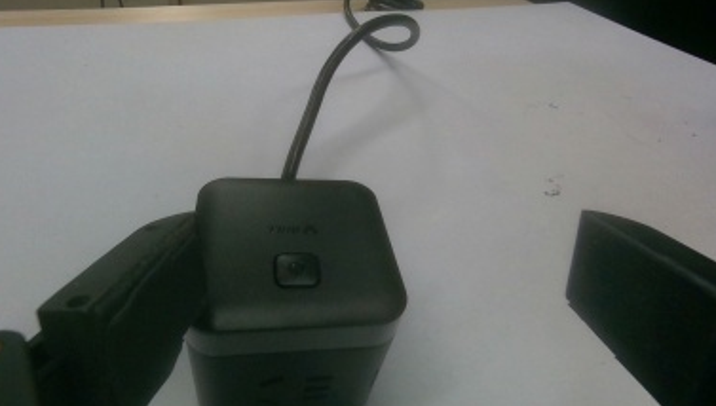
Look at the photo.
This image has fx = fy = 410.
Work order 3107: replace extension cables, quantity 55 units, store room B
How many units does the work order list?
The work order lists 55 units.
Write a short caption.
Gripper jaws around a dark power strip
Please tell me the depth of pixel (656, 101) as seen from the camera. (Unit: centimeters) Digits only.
41.0
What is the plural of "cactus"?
Cacti or cactuses
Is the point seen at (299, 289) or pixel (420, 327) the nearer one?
point seen at (299, 289)
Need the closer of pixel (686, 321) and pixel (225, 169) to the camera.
pixel (686, 321)
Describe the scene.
A dark, boxy power strip with a button on top stands on a white surface, with a cable running out behind it. Two black gripper jaws reach in from the left and right, and the left one is right beside the device. The surface has a few small dark marks on the right.
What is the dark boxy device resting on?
It is resting on a white tabletop.
